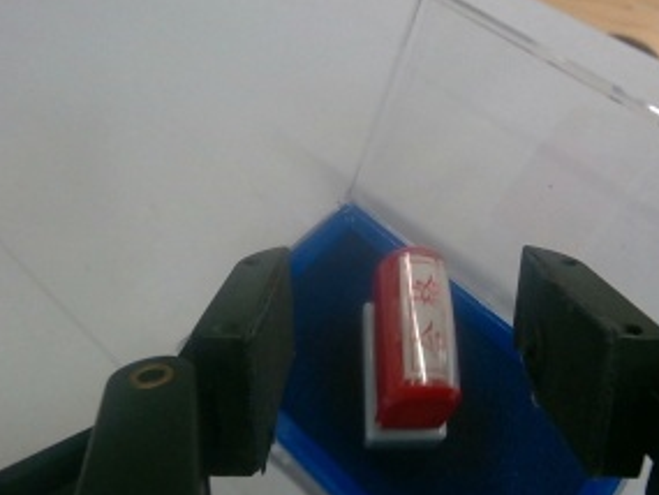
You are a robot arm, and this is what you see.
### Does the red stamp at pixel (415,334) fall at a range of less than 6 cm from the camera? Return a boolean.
false

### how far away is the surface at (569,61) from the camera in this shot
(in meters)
About 0.27 m from the camera.

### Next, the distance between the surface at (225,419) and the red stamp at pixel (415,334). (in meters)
~0.07 m

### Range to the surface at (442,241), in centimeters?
The camera is 21 cm from the surface at (442,241).

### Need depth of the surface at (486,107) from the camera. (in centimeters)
Depth: 25 cm.

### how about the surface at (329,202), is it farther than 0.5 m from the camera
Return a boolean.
false

